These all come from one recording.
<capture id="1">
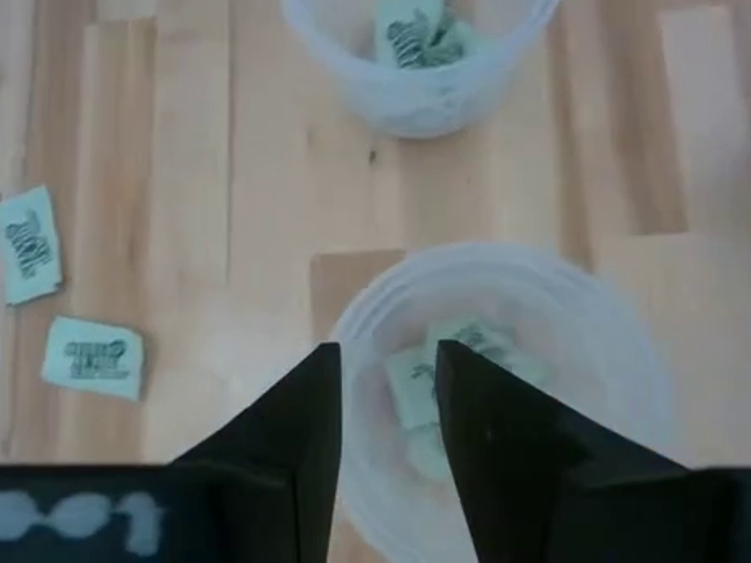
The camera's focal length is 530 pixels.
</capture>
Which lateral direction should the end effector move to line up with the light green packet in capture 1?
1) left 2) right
1) left
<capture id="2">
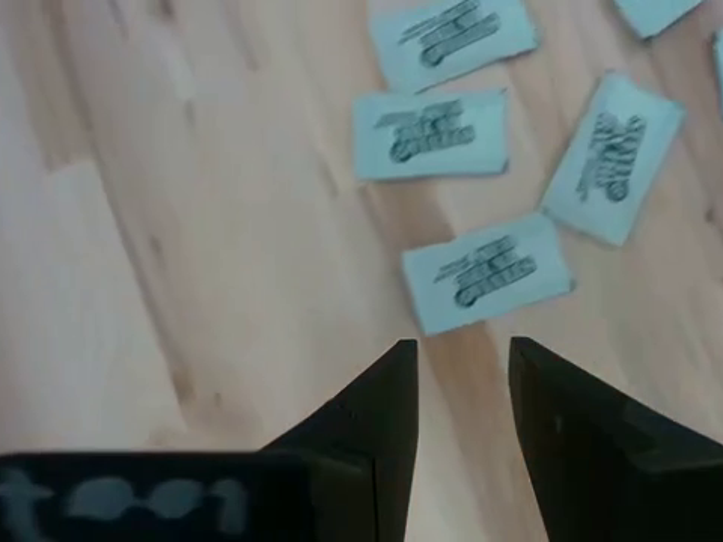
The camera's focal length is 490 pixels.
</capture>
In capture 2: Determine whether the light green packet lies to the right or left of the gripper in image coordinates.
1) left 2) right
2) right
